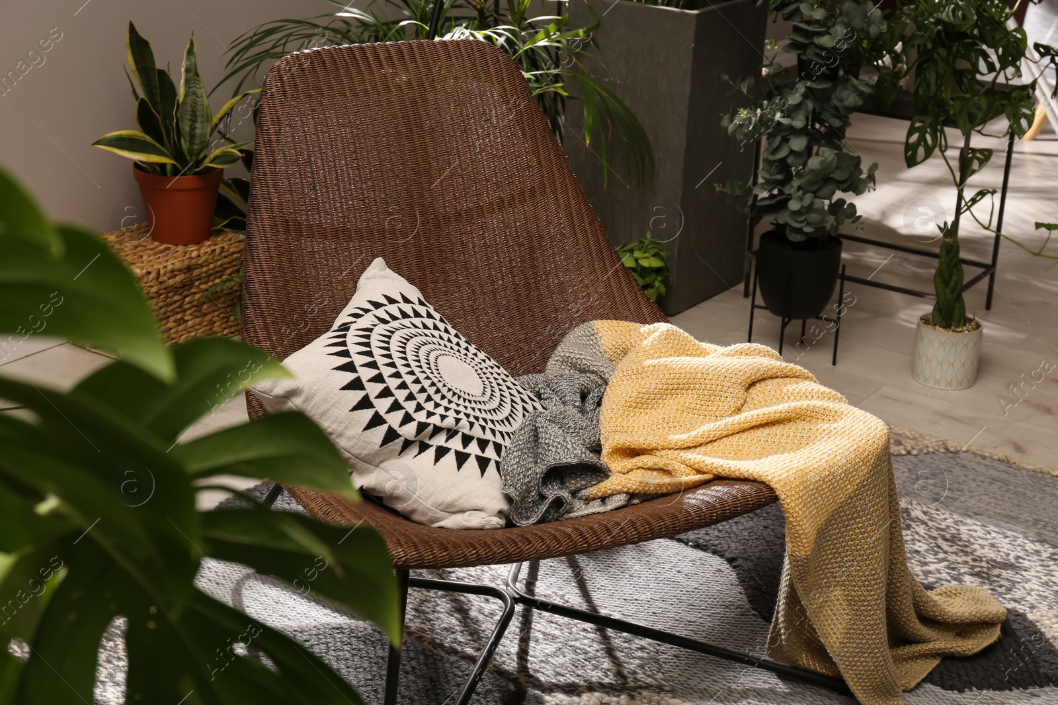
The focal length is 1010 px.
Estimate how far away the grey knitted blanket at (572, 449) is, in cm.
152.4
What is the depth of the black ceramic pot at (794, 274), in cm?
279.1
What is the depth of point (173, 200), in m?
2.68
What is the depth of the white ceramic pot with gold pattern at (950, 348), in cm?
268.9
